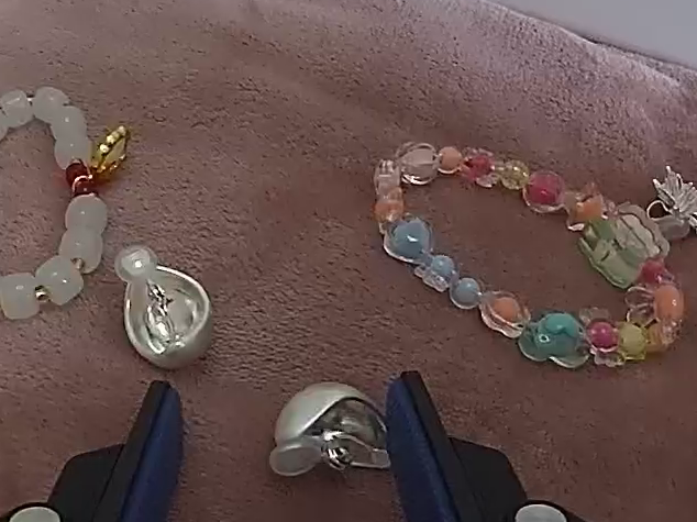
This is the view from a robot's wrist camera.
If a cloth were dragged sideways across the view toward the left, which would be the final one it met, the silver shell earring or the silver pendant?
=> the silver pendant
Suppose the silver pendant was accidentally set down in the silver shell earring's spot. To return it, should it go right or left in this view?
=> left
